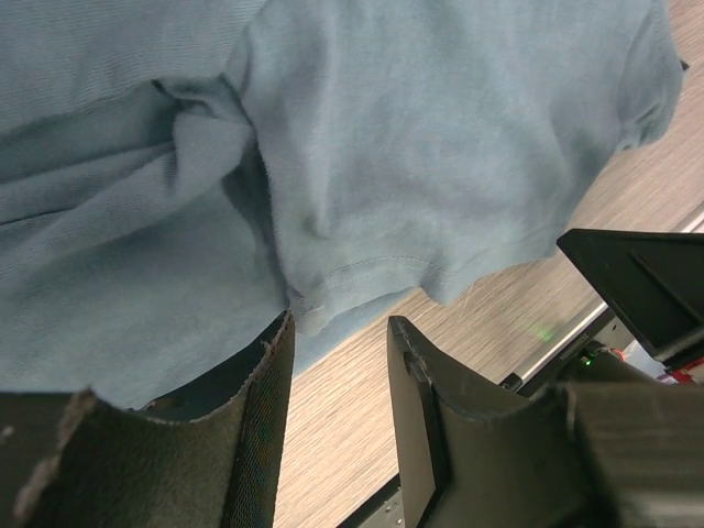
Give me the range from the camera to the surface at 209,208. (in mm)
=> 137mm.
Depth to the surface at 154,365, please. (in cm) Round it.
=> 15cm.
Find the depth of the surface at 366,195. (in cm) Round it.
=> 15cm.
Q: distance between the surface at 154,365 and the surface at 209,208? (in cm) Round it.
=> 6cm.
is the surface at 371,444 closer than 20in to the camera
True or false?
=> True.
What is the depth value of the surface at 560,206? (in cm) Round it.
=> 22cm.
